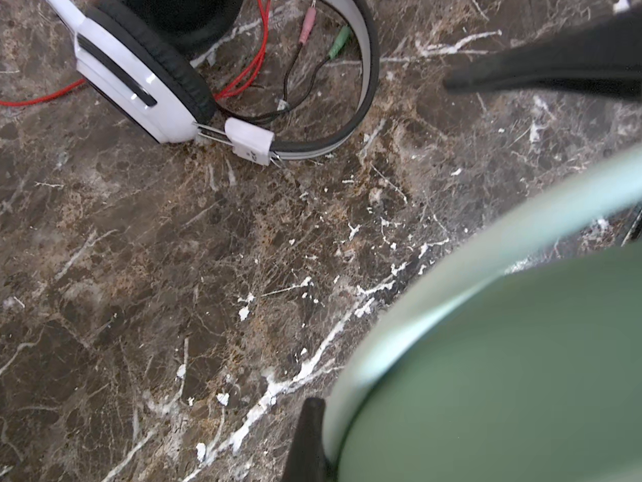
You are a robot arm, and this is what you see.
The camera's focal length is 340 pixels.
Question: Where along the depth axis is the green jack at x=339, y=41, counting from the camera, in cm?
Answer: The camera is 30.8 centimeters from the green jack at x=339, y=41.

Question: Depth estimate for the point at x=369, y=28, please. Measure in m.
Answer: That's 0.280 meters.

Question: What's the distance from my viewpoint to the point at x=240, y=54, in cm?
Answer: Maybe 31.8 centimeters.

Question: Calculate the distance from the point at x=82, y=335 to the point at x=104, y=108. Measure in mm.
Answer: 185 millimeters

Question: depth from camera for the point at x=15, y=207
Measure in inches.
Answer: Looks like 12.0 inches.

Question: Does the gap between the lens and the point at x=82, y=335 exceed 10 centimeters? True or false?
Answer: true

